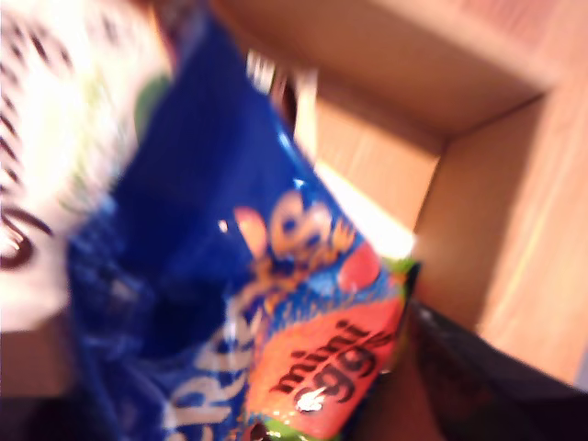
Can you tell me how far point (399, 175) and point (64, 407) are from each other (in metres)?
0.143

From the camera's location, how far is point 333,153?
6.51 inches

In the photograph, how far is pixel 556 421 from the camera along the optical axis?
66 millimetres

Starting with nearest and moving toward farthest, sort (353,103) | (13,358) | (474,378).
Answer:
(474,378) < (13,358) < (353,103)

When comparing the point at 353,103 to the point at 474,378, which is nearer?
the point at 474,378

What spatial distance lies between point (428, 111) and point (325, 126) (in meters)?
0.044

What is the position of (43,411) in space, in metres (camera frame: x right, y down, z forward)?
(-0.036, 0.026, 0.058)

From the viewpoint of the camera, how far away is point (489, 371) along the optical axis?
8.7cm

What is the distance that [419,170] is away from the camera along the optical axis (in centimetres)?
17.6

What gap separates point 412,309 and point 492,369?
43 millimetres

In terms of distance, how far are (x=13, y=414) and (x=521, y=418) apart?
81 millimetres

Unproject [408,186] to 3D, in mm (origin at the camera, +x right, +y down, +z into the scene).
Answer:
(45, -17, 175)

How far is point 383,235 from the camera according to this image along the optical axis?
17.1cm

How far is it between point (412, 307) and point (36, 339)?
0.124 m

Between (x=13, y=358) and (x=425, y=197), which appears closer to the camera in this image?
(x=13, y=358)

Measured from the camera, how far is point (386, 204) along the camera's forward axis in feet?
0.563

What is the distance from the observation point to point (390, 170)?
17.2 cm

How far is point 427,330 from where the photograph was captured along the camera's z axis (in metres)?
0.114

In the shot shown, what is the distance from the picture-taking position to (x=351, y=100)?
0.551ft

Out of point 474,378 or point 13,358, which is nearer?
point 474,378

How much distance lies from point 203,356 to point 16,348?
0.084 m

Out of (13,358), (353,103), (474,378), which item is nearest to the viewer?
(474,378)

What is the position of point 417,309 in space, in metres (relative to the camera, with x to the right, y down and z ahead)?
(0.035, 0.025, 0.125)
